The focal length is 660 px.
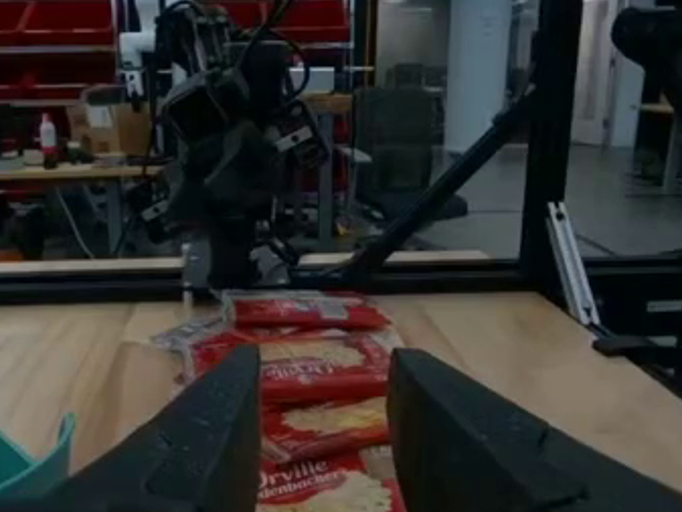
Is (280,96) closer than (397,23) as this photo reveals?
Yes

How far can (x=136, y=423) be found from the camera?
1.529 ft

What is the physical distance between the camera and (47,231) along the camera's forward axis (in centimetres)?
299.1

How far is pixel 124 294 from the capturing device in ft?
2.355

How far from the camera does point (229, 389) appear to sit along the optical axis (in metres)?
0.085

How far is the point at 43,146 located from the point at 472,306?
2695mm

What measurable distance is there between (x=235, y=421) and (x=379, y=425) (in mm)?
387

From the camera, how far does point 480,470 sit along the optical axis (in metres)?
0.072

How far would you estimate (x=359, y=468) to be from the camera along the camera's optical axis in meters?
0.420

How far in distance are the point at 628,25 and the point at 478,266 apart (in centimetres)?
32.3

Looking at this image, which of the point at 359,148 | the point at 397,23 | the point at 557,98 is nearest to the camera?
the point at 557,98

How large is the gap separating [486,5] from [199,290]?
14.142ft

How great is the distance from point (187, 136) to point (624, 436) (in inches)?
16.28

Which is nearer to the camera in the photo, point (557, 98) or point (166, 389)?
point (166, 389)

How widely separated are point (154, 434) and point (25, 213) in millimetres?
3035

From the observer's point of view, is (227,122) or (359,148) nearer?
(227,122)

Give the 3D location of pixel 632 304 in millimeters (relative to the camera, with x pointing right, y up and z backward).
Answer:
(339, -57, -805)

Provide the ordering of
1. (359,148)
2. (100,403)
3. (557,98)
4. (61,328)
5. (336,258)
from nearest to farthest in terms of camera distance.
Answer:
1. (100,403)
2. (61,328)
3. (557,98)
4. (336,258)
5. (359,148)

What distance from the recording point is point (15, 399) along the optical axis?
0.490 meters

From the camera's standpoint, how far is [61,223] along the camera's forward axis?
10.199 ft

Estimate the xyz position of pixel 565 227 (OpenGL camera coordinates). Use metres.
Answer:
(0.245, 0.031, -0.751)

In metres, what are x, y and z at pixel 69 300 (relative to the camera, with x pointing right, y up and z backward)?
(-0.303, -0.050, -0.703)

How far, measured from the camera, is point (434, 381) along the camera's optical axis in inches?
3.58
